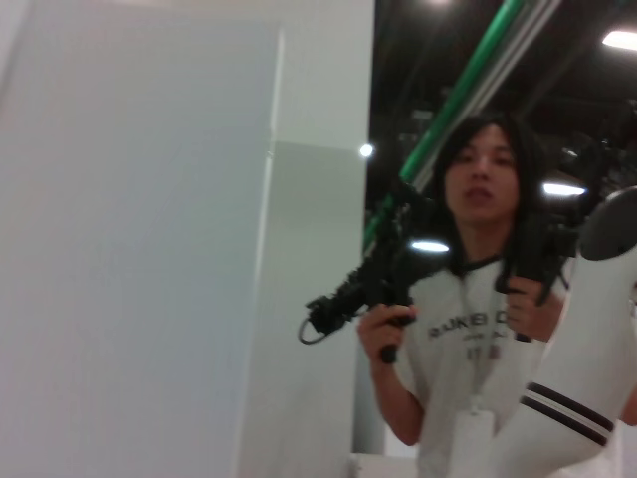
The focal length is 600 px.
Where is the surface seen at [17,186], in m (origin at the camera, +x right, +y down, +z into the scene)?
(-0.401, -0.076, 0.833)

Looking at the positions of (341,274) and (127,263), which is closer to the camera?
(127,263)

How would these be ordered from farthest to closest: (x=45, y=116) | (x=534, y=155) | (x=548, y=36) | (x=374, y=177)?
(x=374, y=177)
(x=548, y=36)
(x=534, y=155)
(x=45, y=116)

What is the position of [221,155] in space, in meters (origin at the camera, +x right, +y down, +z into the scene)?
(-0.133, -0.127, 0.890)

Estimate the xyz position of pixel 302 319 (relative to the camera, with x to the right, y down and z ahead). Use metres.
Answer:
(-0.033, 0.251, 1.972)

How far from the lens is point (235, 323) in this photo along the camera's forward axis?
80.7 centimetres

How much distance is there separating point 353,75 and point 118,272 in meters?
1.648

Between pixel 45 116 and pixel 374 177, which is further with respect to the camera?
pixel 374 177

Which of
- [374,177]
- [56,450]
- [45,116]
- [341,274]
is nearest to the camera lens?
[56,450]

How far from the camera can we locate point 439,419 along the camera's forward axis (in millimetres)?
1155

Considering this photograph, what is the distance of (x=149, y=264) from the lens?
0.819 meters

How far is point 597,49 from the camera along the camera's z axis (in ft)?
14.169

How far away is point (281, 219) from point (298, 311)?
0.320 metres

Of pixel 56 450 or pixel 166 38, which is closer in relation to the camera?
pixel 56 450

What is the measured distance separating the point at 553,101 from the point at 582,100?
0.755 feet

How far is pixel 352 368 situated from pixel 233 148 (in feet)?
3.977

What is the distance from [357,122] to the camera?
2.202m

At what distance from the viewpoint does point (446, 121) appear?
164.81 inches

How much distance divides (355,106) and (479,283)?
1204mm

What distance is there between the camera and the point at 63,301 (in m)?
0.787

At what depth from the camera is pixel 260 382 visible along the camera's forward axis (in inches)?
74.60

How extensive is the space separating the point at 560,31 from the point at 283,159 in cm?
286.2

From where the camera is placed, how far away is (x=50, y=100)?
34.91 inches
